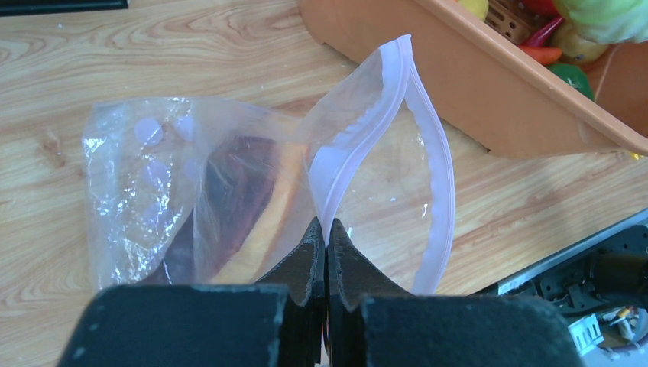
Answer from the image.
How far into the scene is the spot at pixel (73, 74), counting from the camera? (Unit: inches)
11.9 inches
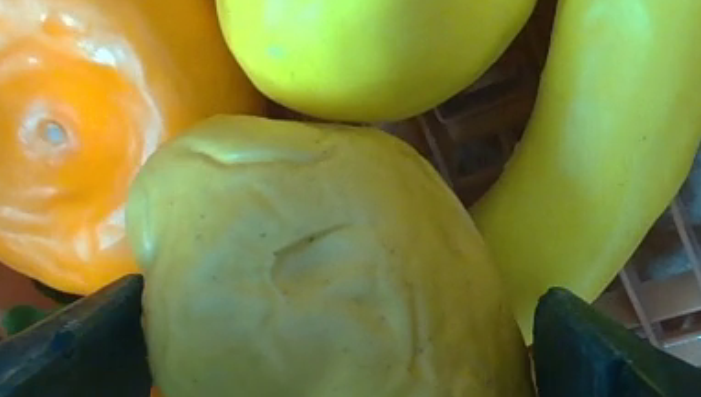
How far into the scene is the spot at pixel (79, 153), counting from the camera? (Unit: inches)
6.4 inches
